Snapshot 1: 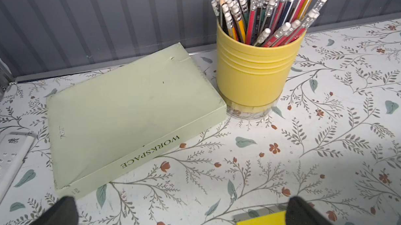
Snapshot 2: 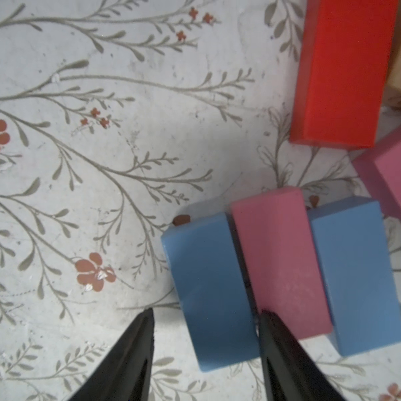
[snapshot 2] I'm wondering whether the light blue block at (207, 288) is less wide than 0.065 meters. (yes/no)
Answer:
Yes
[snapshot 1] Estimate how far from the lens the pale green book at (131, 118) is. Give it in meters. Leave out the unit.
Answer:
0.355
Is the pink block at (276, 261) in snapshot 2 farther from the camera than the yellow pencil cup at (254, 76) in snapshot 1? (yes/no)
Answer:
No
